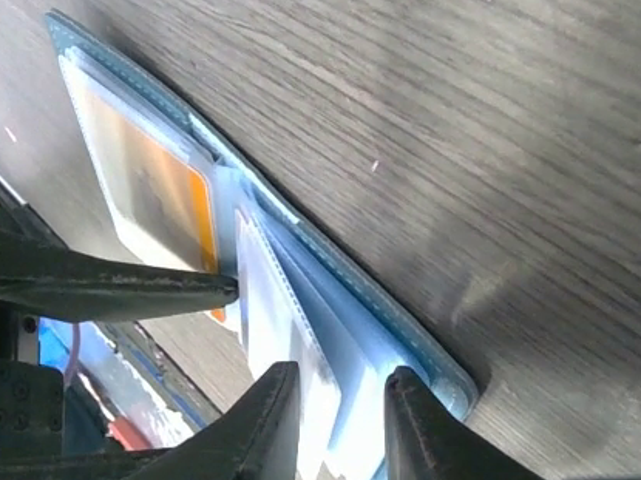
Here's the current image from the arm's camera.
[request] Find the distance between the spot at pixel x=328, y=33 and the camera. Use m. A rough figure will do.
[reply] Somewhere near 0.12 meters.
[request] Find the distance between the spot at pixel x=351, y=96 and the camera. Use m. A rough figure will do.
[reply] Somewhere near 0.12 meters.
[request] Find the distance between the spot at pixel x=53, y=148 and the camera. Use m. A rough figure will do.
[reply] Somewhere near 0.34 meters.
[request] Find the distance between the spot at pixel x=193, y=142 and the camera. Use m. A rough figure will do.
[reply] Somewhere near 0.17 meters.
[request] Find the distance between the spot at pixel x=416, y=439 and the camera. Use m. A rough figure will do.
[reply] Somewhere near 0.09 meters.
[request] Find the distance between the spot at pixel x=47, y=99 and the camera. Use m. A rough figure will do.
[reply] Somewhere near 0.29 meters.
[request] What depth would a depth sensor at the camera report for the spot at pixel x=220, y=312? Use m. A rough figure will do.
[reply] I'd say 0.25 meters.
